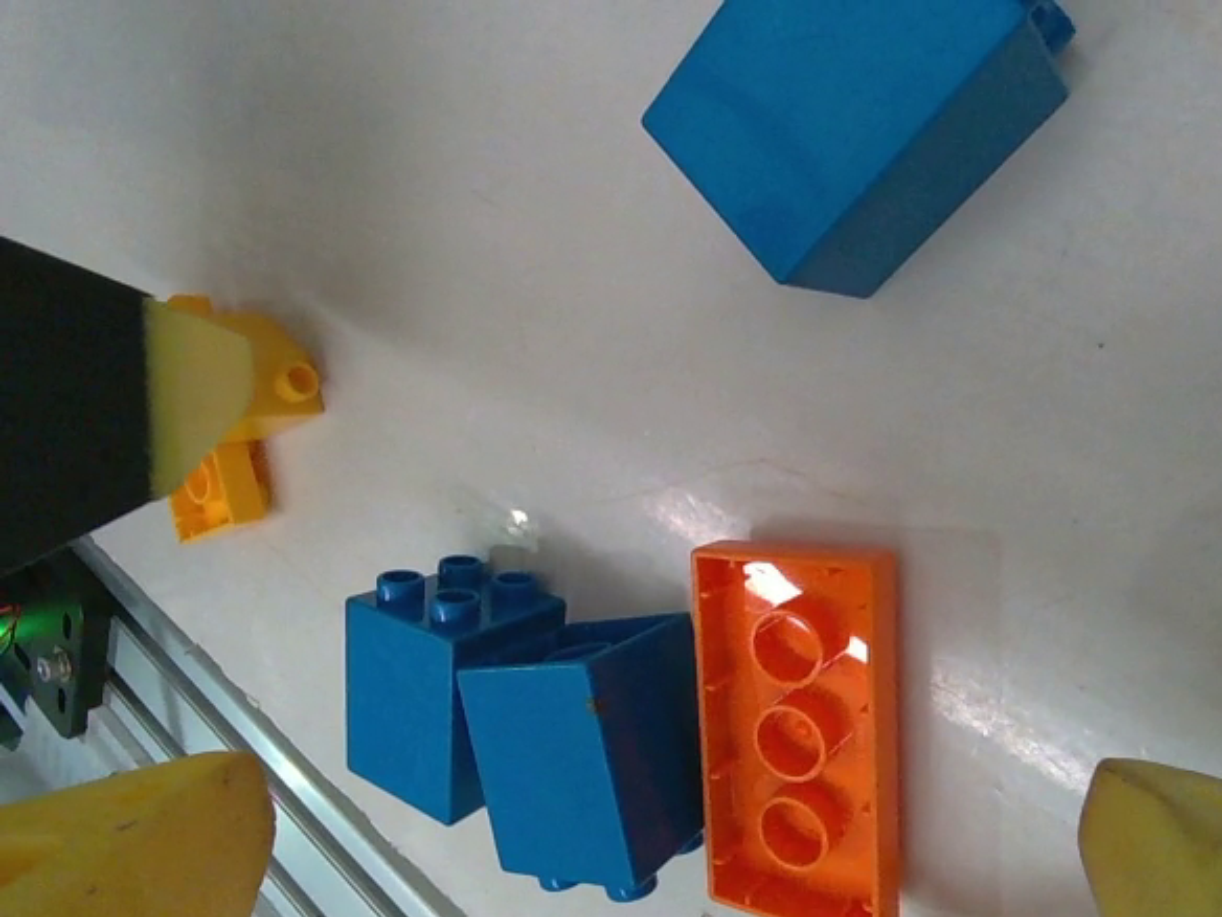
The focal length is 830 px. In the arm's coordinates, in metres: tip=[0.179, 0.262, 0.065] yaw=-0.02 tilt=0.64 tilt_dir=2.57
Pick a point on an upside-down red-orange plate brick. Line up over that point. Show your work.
Upside-down red-orange plate brick: at (800, 744)
Where the gripper would land: (825, 681)
Gap right in the picture ≈ -0.005 m
Gap up in the picture ≈ -0.012 m
Picture right, in the arm's axes = (cos(yaw), sin(yaw)) = (cos(-0.02), sin(-0.02)) = (1.000, -0.020)
Picture up, in the arm's axes = (-sin(yaw), cos(yaw)) = (0.020, 1.000)
Move = gap right · picture right + gap up · picture up = -0.005 · (1.000, -0.020) + (-0.012) · (0.020, 1.000) = (-0.005, -0.012) m
Target = tip + move = (0.179, 0.262) + (-0.005, -0.012) = (0.174, 0.250) m
Distance to move = √((-0.005)² + (-0.012)²) = 0.013 m
Lined up before moving (within 0.02 m)? 0.013 < 0.02, so yes
